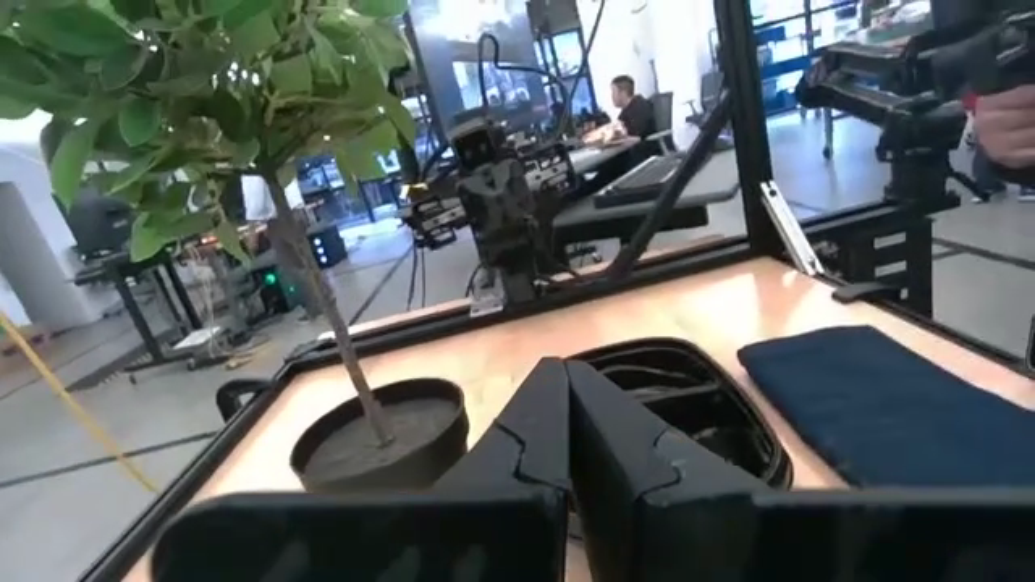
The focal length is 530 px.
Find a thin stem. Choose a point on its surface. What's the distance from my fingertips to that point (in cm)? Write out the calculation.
Where the fingertips would meet: pixel (570, 387), depth ≈ 11.0 cm
Thin stem: pixel (296, 236), depth ≈ 32.1 cm
Forward = object depth - fingertip depth = 32.1 - 11.0 = 21.1 cm
Right of the fingertips ≈ -14.9 cm
Down from the fingertips ≈ -5.6 cm
Straight-line distance = √(forward² + right² + down²) = √(21.1² + (-14.9)² + (-5.6)²) = 26.4 cm
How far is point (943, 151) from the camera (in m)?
0.712
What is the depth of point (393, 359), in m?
0.763
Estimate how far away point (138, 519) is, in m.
0.484
